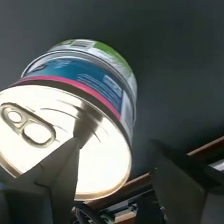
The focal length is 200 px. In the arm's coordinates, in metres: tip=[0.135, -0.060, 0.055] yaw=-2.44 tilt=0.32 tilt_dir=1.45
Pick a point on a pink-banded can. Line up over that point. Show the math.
Pink-banded can: pixel (61, 134)
Where the gripper would land: (113, 146)
Offset right in the image ≈ -0.029 m
Offset up in the image ≈ 0.004 m
Image right, in the arm's axes = (cos(yaw), sin(yaw)) = (cos(-2.44), sin(-2.44)) = (-0.764, -0.645)
Image up, in the arm's axes = (-sin(yaw), cos(yaw)) = (0.645, -0.764)
Move = offset right × image right + offset up × image up = -0.029 × (-0.764, -0.645) + 0.004 × (0.645, -0.764) = (0.025, 0.016) m
Goal = tip + move = (0.135, -0.060) + (0.025, 0.016) = (0.160, -0.044) m
Length of the move = √(0.025² + 0.016²) = 0.030 m
Lined up already (within 0.02 m)? 0.030 ≥ 0.02, so no
